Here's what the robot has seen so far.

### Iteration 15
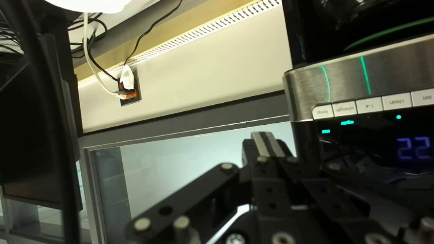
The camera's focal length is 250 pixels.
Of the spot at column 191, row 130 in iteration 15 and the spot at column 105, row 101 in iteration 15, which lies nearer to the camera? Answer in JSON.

{"value": "spot at column 191, row 130 in iteration 15"}


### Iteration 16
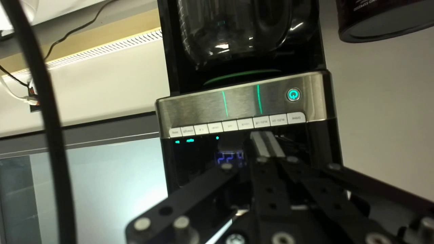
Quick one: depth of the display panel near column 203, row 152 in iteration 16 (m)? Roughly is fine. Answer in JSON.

{"value_m": 0.27}

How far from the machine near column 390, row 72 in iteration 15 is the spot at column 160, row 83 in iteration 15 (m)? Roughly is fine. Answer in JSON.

{"value_m": 0.75}

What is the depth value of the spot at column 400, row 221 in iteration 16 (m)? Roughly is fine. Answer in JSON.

{"value_m": 0.10}

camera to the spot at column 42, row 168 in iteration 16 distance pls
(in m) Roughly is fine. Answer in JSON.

{"value_m": 1.08}

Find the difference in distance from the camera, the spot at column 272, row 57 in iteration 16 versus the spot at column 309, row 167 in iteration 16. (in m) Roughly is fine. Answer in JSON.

{"value_m": 0.13}

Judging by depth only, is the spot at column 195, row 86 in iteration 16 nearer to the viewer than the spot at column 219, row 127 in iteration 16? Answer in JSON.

{"value": false}

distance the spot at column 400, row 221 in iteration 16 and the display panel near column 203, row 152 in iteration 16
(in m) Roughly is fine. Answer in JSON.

{"value_m": 0.19}

